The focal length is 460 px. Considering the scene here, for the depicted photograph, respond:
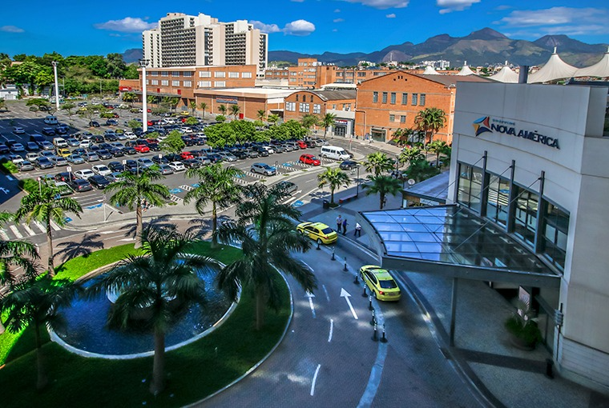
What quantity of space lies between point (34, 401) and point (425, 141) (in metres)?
72.3

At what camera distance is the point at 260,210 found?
813 inches

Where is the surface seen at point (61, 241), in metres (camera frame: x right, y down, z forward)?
(-17.08, 2.62, 32.25)

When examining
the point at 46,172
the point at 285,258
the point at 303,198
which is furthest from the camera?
the point at 46,172

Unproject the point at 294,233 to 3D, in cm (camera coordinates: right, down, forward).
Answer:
(-43, 125, 1967)

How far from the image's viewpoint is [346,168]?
59.9 meters

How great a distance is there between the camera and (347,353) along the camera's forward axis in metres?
19.2

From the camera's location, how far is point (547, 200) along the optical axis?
1905 centimetres

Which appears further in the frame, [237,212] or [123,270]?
[237,212]

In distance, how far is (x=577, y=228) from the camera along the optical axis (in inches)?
658

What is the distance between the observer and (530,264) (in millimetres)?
19203

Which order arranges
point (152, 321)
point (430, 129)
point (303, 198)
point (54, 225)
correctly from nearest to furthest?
point (152, 321), point (54, 225), point (303, 198), point (430, 129)

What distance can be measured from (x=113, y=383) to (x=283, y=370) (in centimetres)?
626

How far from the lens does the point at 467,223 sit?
2422 centimetres

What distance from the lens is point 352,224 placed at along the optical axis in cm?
3731

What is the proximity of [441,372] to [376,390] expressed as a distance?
2.99 m

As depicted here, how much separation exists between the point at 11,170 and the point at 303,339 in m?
48.1

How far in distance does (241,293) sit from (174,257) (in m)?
8.52

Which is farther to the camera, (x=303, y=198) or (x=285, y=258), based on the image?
(x=303, y=198)

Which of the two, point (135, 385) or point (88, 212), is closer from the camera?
point (135, 385)

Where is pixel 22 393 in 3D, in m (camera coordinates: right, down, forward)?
(-10.01, 6.71, 16.27)

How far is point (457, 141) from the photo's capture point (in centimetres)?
2730

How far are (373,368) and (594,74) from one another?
3456cm
